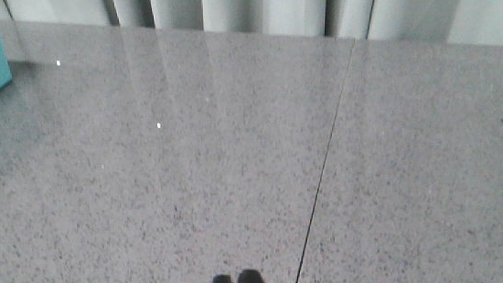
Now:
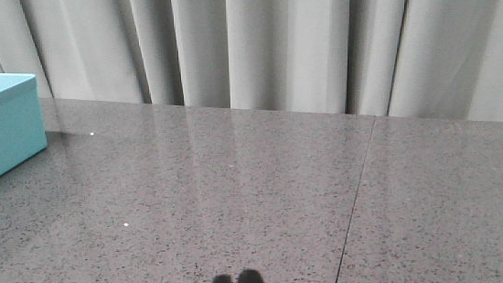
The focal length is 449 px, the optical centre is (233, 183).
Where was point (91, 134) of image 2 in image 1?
[58, 63]
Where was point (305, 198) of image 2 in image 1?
[282, 133]
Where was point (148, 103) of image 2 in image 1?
[116, 25]
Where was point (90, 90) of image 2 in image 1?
[52, 10]
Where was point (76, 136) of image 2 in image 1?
[42, 67]
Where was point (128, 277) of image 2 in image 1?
[109, 222]
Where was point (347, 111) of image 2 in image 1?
[325, 33]
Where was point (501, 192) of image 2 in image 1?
[473, 123]
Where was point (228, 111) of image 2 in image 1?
[201, 34]
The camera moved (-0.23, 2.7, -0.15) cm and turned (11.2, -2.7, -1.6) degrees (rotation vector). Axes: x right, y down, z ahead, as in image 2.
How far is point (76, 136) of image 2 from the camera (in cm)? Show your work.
Match in image 1: (42, 67)
Lens distortion: small
With the camera's turn undone = (42, 67) rotated by (-11.2, 2.7, 1.6) degrees = (74, 154)
Disparity in y = 154 - 136 = 18 px
Pixels from centre = 154 - 183 = -29 px
Depth = (focal length * move down - pixels from centre * move ahead) / disparity = (449 * 2.7 - (-29) * (-0.15)) / 18 = (1212.3 - 4.35) / 18 = 1207.95 / 18 = 67.1 cm
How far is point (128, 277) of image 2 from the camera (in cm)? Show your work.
Match in image 1: (109, 222)
Lens distortion: small
With the camera's turn undone = (109, 222) rotated by (-11.2, 2.7, 1.6) degrees = (125, 309)
Disparity in y = 309 - 277 = 32 px
Pixels from centre = 309 - 183 = 126 px
Depth = (focal length * move down - pixels from centre * move ahead) / disparity = (449 * 2.7 - 126 * (-0.15)) / 32 = (1212.3 - (-18.9)) / 32 = 1231.2 / 32 = 38.5 cm
